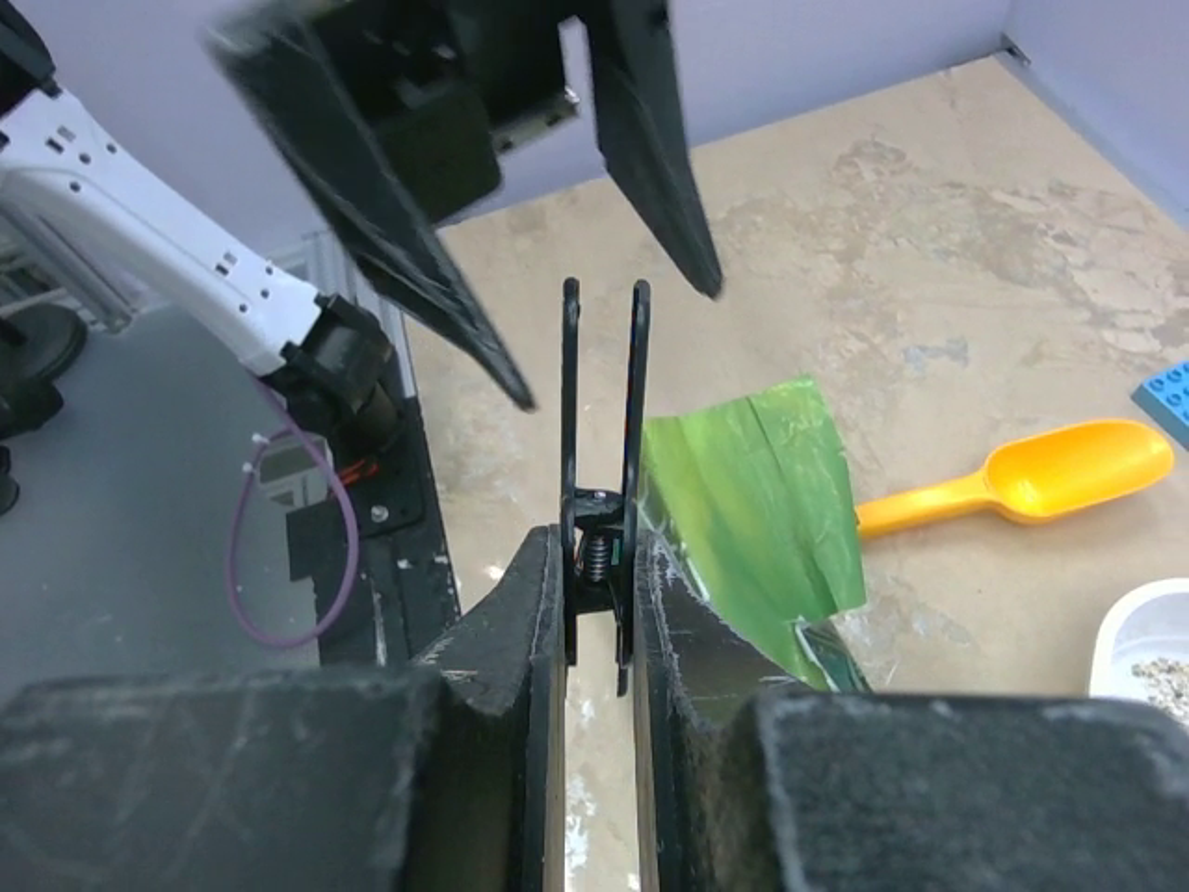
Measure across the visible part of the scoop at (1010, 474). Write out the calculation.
Physical span ≈ 5.6 cm
Opposite edges: (1002, 446), (1024, 523)
Apparent span = √((1024 - 1002)² + (523 - 446)²) = 80 px
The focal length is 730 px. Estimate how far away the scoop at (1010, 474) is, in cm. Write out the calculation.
Depth = focal length × physical span / apparent span = 730 × 5.6 / 80 = 51.1 cm
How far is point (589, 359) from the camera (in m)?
0.664
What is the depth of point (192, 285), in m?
0.461
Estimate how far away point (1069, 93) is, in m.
0.757
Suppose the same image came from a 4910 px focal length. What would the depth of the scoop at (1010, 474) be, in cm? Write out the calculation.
Depth = focal length × physical span / apparent span = 4910 × 5.6 / 80 = 343.7 cm
